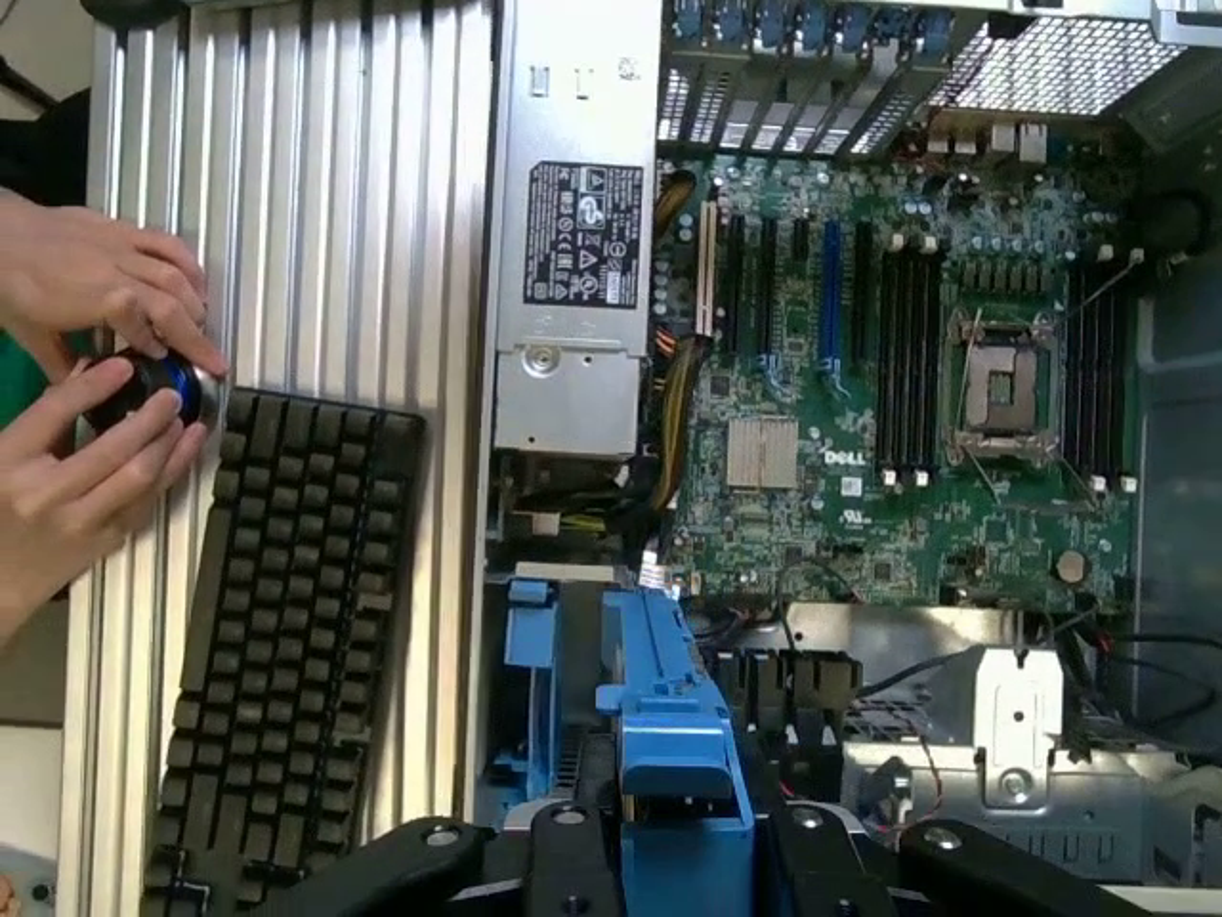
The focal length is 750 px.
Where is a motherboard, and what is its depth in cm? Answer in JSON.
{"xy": [913, 421], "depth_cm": 48.4}
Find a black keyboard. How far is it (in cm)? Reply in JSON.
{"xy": [298, 587], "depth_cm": 46.0}
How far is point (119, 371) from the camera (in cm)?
44.7
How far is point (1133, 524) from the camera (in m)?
0.487
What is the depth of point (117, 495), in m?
0.429
